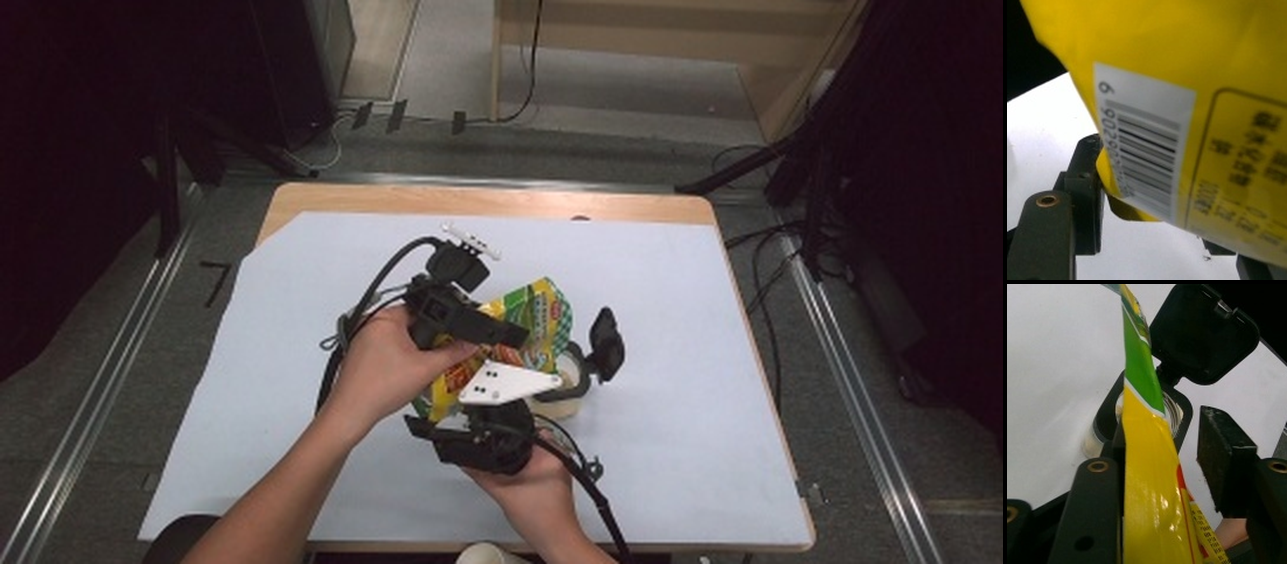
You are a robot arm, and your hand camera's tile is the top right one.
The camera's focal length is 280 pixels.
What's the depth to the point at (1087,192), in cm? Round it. Maybe 8 centimetres.
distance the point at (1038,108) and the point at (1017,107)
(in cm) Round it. Around 3 centimetres, point to point.
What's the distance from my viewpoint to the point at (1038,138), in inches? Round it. It's about 12 inches away.
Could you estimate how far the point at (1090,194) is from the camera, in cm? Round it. Roughly 8 centimetres from the viewpoint.
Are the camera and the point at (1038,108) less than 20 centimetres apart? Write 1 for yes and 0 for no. 0
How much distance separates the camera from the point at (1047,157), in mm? Looks like 283 millimetres.
